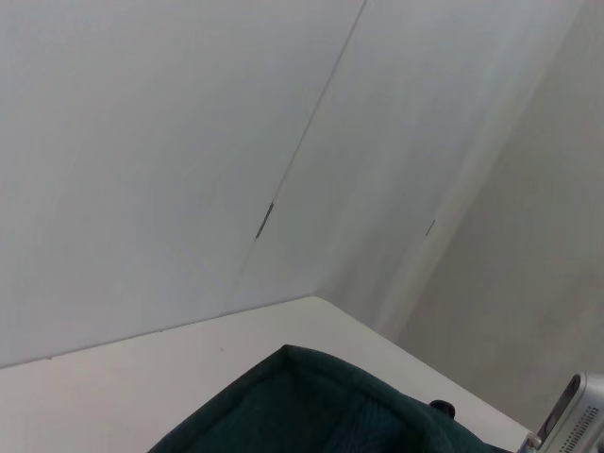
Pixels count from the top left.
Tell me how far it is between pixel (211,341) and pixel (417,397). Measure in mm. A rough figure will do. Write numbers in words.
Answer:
two hundred seventy millimetres
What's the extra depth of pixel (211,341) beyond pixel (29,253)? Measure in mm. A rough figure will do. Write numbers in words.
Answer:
two hundred fourteen millimetres
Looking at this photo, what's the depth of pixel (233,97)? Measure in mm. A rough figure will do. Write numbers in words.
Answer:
four hundred sixty-five millimetres
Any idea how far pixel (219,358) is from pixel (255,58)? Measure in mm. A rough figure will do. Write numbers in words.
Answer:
two hundred eighty-two millimetres
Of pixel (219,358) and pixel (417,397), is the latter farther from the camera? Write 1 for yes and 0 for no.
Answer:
1
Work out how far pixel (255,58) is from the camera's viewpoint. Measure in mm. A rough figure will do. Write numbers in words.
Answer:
four hundred sixty-four millimetres
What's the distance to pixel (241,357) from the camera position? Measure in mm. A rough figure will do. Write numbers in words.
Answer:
five hundred eighty-one millimetres
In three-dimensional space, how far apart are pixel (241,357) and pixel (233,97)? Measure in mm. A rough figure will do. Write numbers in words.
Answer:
two hundred sixty-three millimetres
